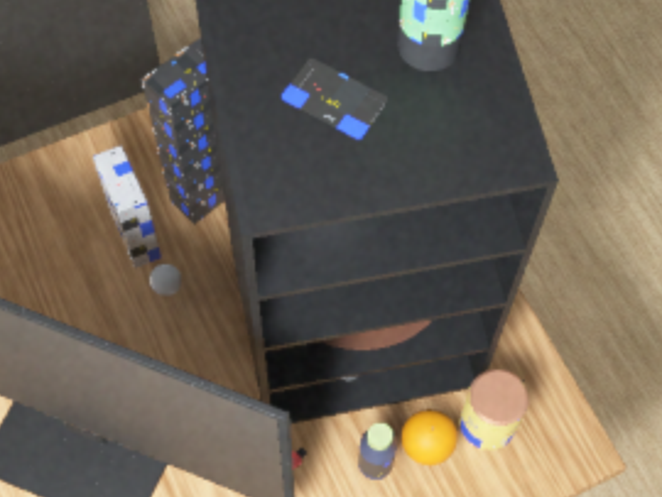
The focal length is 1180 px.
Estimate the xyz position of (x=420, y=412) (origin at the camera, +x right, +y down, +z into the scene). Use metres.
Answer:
(0.114, 0.209, 1.497)

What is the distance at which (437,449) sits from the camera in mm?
1470

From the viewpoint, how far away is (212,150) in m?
1.55

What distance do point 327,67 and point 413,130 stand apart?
0.10 meters

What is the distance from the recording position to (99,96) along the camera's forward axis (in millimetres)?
2591

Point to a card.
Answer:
(334, 99)

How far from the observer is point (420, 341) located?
4.729 ft

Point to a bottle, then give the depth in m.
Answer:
(376, 451), 1.425 m

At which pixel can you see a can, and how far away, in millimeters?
[494,410], 1440 millimeters

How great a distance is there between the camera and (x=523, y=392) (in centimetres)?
145.0

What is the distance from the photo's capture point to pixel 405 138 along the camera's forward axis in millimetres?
1090

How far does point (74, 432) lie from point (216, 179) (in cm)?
38.5

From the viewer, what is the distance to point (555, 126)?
8.630 feet

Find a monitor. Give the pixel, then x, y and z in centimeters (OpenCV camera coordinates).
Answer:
(47, 383), at (-31.0, 14.8, 130.9)

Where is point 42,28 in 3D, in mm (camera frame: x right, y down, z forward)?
(-556, -426, 2329)

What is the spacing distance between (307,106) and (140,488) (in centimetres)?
62.4

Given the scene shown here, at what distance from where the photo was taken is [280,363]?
1427mm
